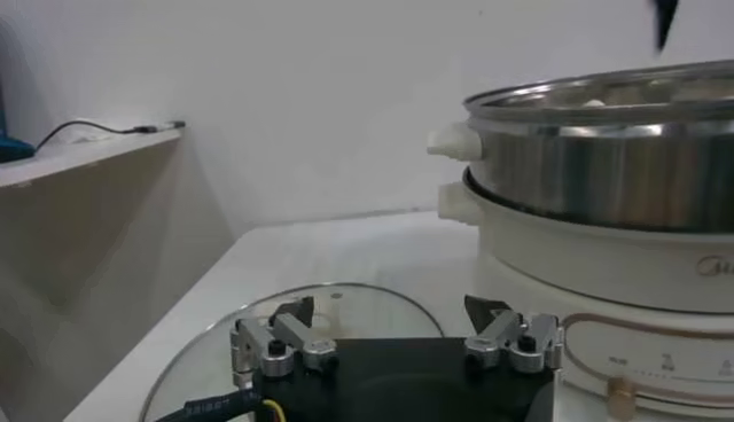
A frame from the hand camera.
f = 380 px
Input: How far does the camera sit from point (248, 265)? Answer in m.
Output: Maybe 0.609m.
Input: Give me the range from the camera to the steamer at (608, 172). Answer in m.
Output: I'd estimate 0.224m.
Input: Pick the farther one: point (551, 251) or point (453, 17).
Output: Point (453, 17) is further.
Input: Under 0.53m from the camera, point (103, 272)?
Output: no
